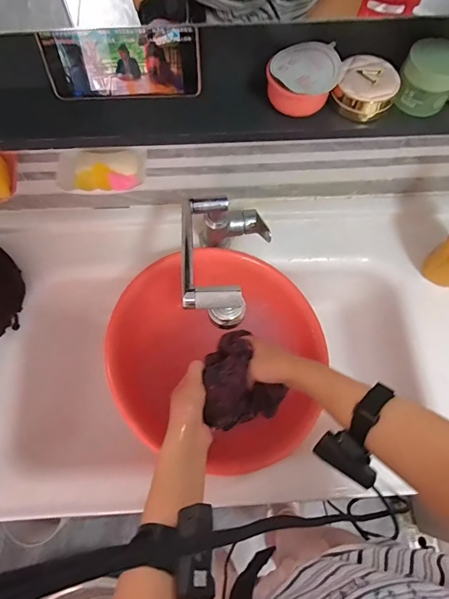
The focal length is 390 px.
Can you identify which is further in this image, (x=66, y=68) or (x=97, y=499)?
(x=97, y=499)

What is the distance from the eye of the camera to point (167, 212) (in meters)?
0.745

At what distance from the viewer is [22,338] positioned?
673 mm

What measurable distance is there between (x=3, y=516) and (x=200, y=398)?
14.93 inches

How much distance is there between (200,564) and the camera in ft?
1.098

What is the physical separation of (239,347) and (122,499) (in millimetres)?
334

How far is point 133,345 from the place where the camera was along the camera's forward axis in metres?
0.588

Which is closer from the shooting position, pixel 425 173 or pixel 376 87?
pixel 376 87

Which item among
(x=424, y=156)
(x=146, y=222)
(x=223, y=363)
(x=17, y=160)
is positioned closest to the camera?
(x=223, y=363)

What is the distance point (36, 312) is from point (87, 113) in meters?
0.397

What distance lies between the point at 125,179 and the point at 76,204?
0.191 m

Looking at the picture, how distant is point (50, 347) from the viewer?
69.0cm

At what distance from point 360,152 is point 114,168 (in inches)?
15.64

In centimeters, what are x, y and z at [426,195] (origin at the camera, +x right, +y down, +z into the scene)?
(38.4, -19.7, 73.4)

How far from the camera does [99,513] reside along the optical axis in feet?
2.029

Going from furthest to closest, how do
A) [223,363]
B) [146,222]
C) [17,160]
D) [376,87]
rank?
[146,222] > [17,160] > [223,363] > [376,87]

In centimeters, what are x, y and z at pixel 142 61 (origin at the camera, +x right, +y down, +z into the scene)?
(-9.0, -26.2, 42.7)

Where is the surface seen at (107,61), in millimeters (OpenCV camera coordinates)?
(-129, -261, 425)

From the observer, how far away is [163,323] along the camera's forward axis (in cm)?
62.1

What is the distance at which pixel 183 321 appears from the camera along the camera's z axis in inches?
24.96

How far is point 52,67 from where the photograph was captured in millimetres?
425

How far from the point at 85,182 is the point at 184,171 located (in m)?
0.169
